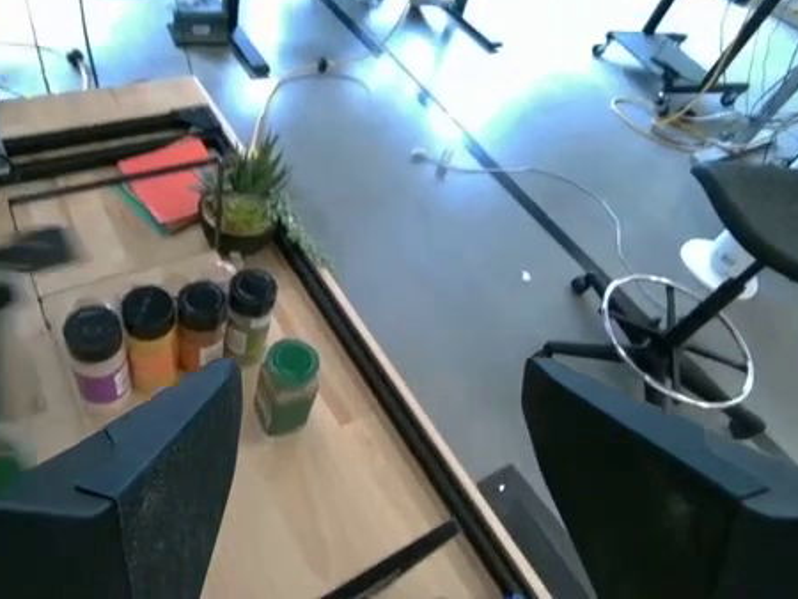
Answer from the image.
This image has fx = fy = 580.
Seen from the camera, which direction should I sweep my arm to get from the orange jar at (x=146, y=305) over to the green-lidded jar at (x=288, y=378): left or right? right
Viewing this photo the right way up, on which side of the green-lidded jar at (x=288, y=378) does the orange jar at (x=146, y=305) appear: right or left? left
